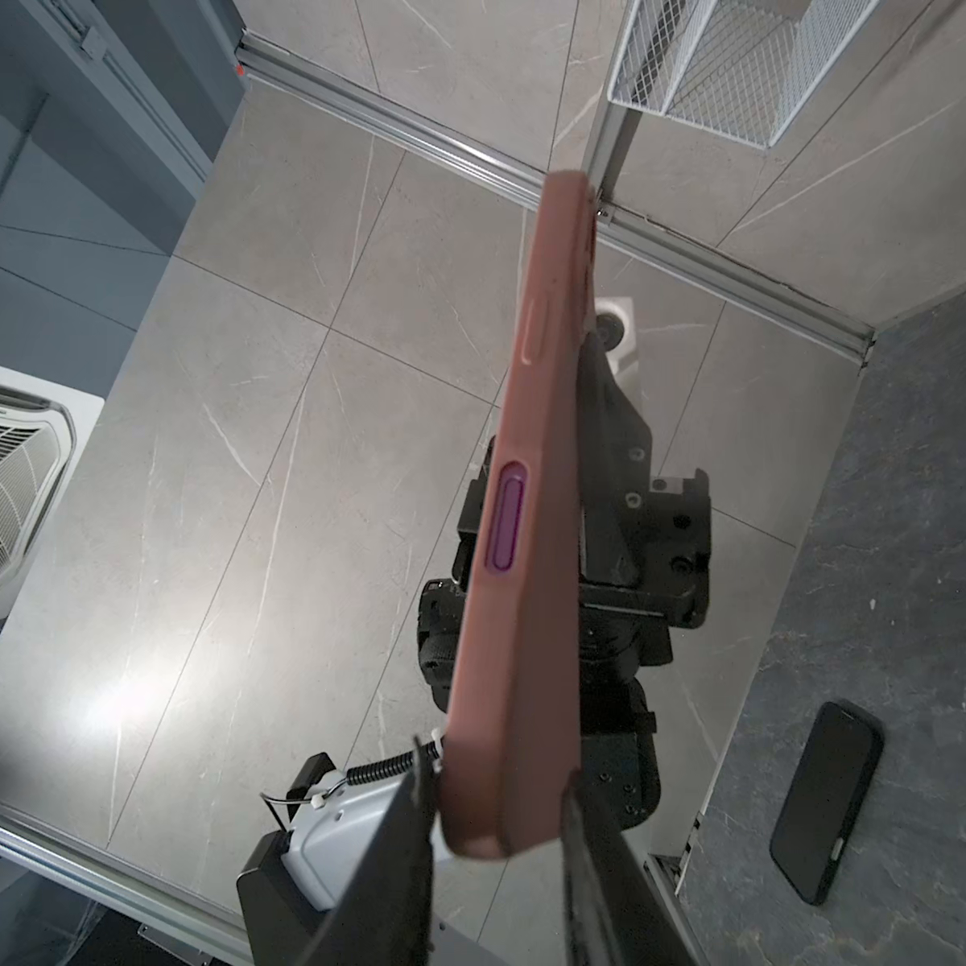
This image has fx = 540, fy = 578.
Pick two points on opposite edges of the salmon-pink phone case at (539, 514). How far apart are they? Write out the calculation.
Real size ≈ 13.9 cm
Opposite edges: (499, 857), (580, 172)
Size in pixels = sqrt((580 - 499)^2 + (857 - 172)^2) = 690 px
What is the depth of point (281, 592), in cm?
74.2
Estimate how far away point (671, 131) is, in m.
0.592
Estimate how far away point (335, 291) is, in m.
0.763
